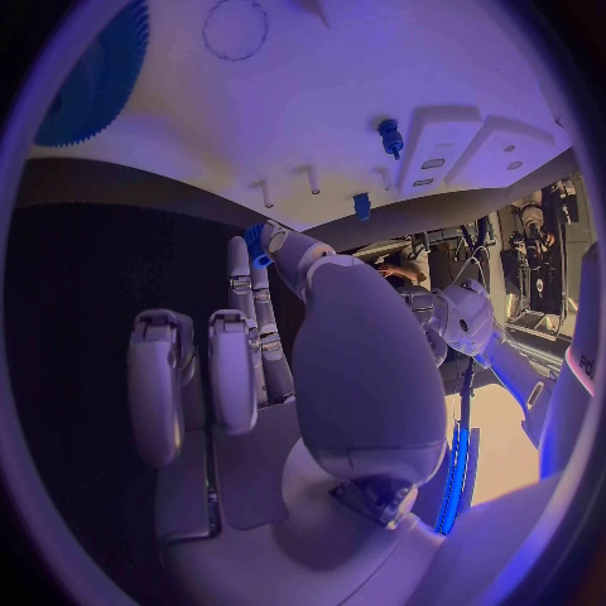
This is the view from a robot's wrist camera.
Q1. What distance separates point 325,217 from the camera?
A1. About 249 mm.

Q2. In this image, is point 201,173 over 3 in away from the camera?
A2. Yes.

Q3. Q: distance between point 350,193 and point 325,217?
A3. About 69 mm.

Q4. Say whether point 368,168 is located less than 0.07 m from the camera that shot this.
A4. No.

